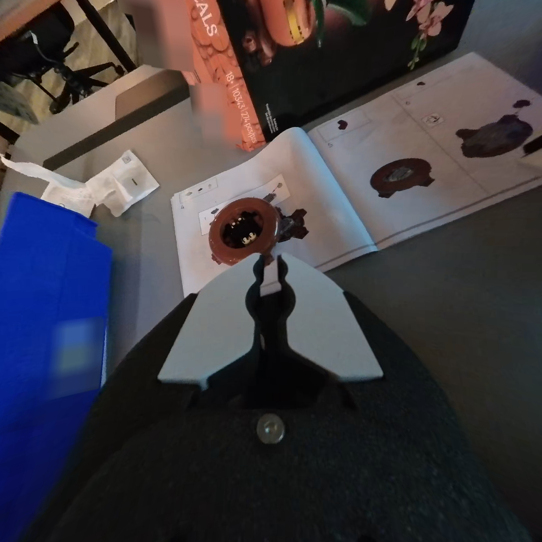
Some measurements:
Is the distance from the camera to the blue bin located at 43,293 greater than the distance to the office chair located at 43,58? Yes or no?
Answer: No
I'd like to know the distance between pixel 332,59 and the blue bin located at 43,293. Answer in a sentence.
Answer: In the real scene, pixel 332,59 and the blue bin located at 43,293 are separated by 34.9 cm, point to point.
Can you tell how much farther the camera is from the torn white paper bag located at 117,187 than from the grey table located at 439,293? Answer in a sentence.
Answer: The camera's distance to the torn white paper bag located at 117,187 is greater than its distance to the grey table located at 439,293 by 12.1 cm.
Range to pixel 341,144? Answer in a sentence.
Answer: Relative to the camera, pixel 341,144 sits at a depth of 25.7 cm.
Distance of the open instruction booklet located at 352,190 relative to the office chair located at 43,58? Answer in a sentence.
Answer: The Euclidean distance from the office chair located at 43,58 to the open instruction booklet located at 352,190 measures 184.6 cm.
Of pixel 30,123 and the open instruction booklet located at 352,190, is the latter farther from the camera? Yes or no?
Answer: No
